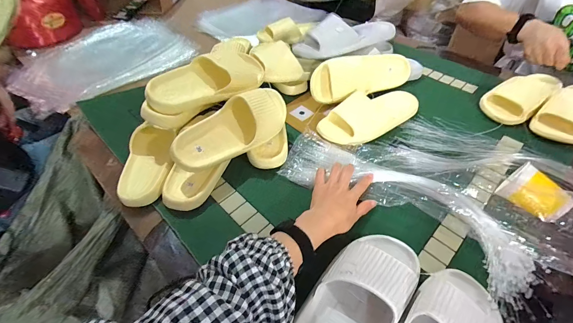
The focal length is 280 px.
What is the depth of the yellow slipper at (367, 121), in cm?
61.8
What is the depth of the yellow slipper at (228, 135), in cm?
53.0
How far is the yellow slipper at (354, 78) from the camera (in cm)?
68.2
